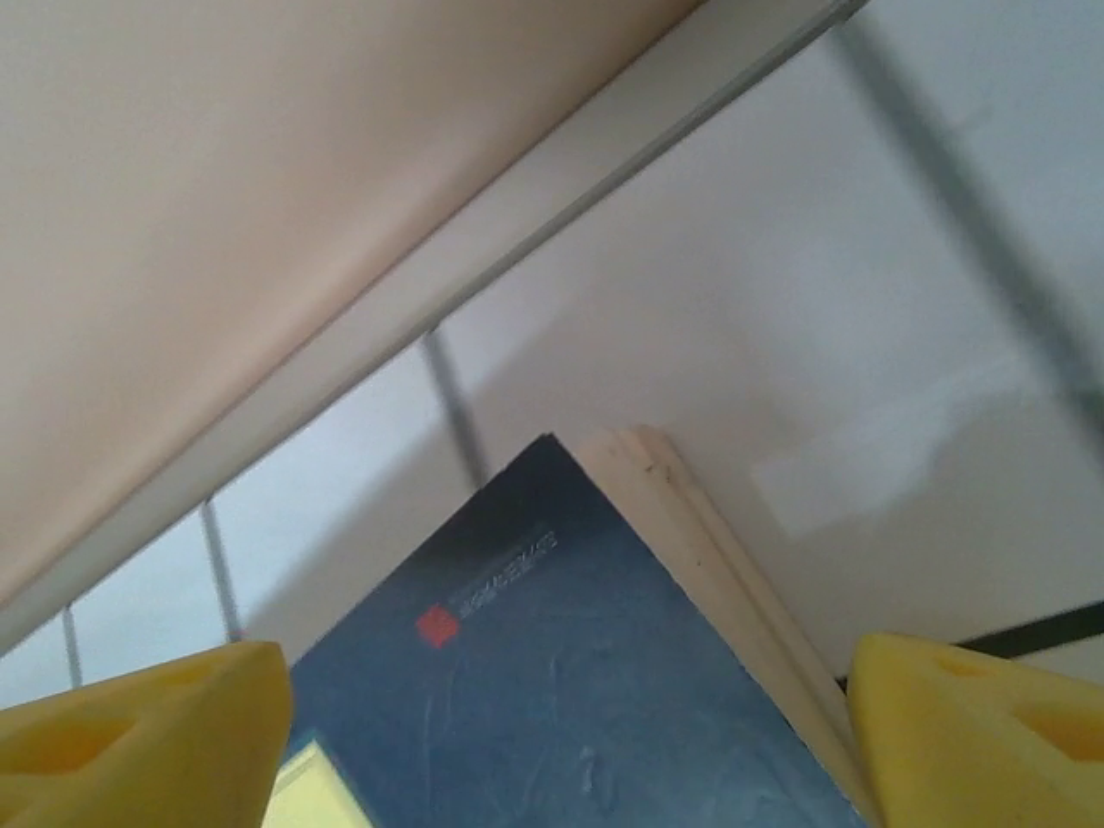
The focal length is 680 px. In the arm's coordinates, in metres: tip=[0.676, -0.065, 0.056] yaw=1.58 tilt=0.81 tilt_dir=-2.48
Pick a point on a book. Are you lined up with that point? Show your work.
Book: pixel (530, 677)
Spot straight below the gripper: (584, 666)
Gap right in the image ≈ -0.009 m
Gap up in the image ≈ -0.003 m
Image right, in the arm's axes = (cos(yaw), sin(yaw)) = (cos(1.58), sin(1.58)) = (-0.009, 1.000)
Image up, in the arm's axes = (-sin(yaw), cos(yaw)) = (-1.000, -0.009)
Move = gap right * image right + gap up * image up = -0.009 * (-0.009, 1.000) + (-0.003) * (-1.000, -0.009) = (0.003, -0.009) m
Target = tip + move = (0.676, -0.065) + (0.003, -0.009) = (0.679, -0.074) m
Distance to move = sqrt(0.003^2 + (-0.009)^2) = 0.009 m
Lined up (within 0.02 m)? 0.009 < 0.02, so yes
